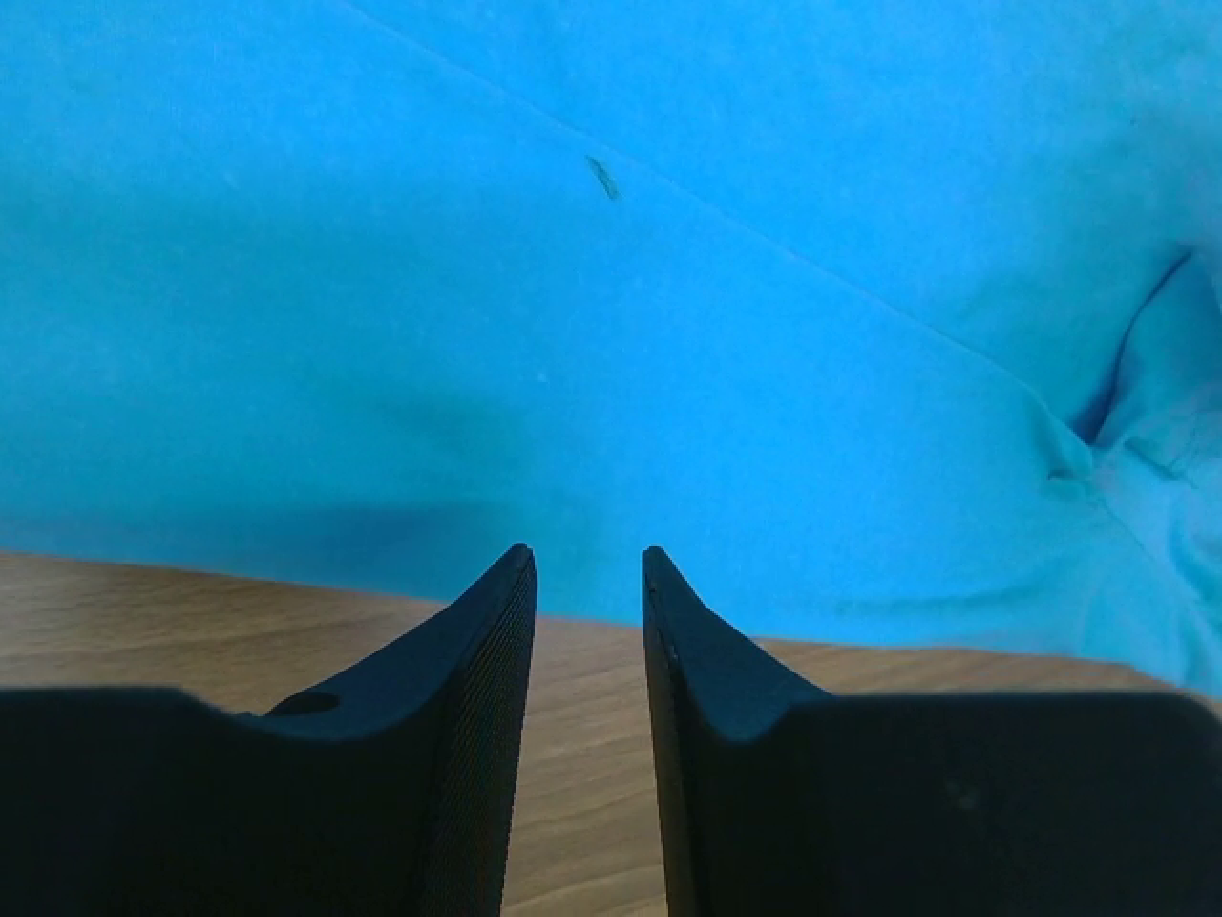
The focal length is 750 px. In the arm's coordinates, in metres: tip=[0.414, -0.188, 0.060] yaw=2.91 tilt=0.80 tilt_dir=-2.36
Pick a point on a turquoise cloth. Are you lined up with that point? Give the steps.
Turquoise cloth: at (816, 297)
Spot straight below the gripper: (512, 514)
Error right in the image ~ 0.092 m
Error up in the image ~ 0.051 m
Image right, in the arm's axes = (cos(yaw), sin(yaw)) = (cos(2.91), sin(2.91)) = (-0.973, 0.230)
Image up, in the arm's axes = (-sin(yaw), cos(yaw)) = (-0.230, -0.973)
Move = error right * image right + error up * image up = 0.092 * (-0.973, 0.230) + 0.051 * (-0.230, -0.973) = (-0.101, -0.028) m
Goal = tip + move = (0.414, -0.188) + (-0.101, -0.028) = (0.313, -0.216) m
Length of the move = sqrt((-0.101)**2 + (-0.028)**2) = 0.105 m
Lined up (within 0.02 m)? 0.105 >= 0.02, so no
